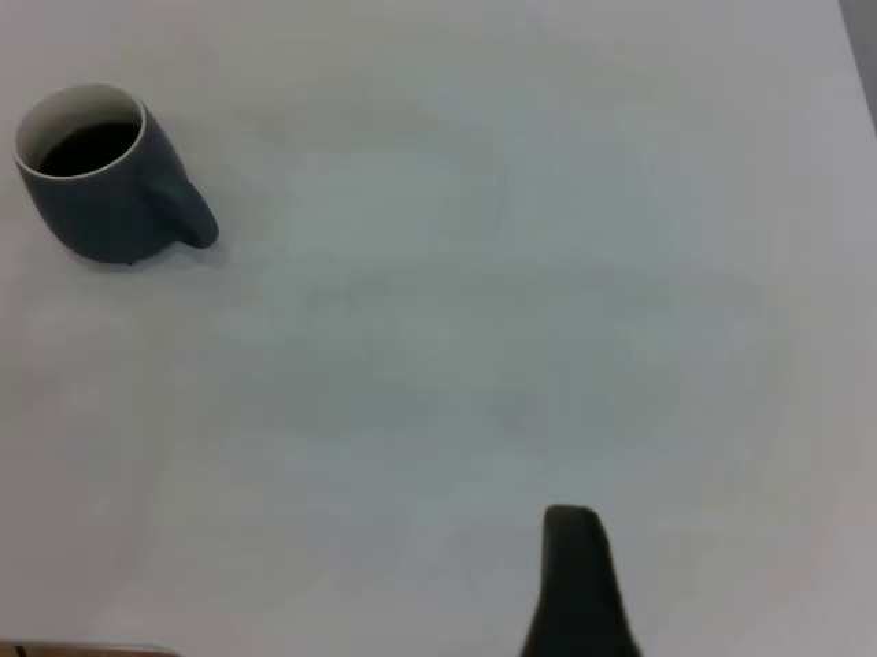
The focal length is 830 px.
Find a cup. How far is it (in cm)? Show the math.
Location: (119, 195)
Opposite edges: (45, 219), (170, 146)
Apparent size = √((170 - 45)² + (219 - 146)²) = 145 px
Physical size ≈ 9.1 cm
Depth = focal length × physical size / apparent size = 830 × 9.1 / 145 = 52.1 cm
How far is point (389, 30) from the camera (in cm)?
67.9
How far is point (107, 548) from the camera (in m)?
0.472
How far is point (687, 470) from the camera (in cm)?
49.8
